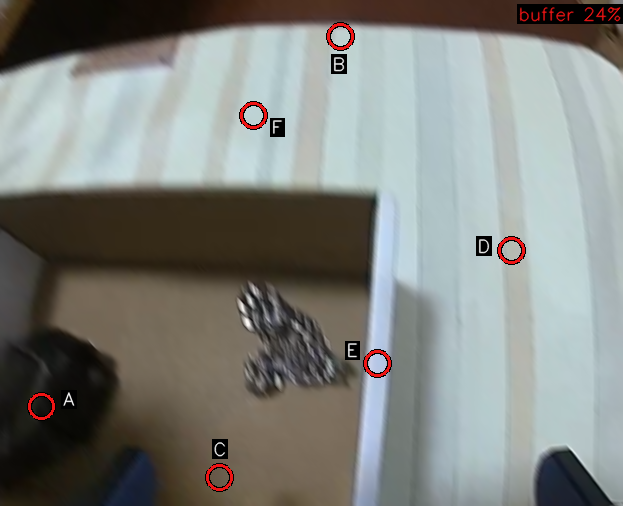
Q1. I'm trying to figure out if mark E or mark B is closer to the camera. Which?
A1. mark E

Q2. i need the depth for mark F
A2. 251mm

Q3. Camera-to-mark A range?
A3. 165mm

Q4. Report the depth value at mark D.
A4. 207mm

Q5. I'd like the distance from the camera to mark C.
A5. 183mm

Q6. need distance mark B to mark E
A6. 208mm

